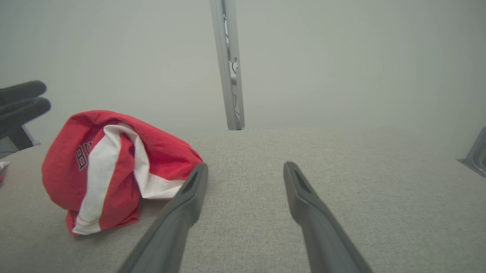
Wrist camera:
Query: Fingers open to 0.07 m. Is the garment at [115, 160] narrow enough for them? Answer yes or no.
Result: No.
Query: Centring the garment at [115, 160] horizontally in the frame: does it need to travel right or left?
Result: Right.
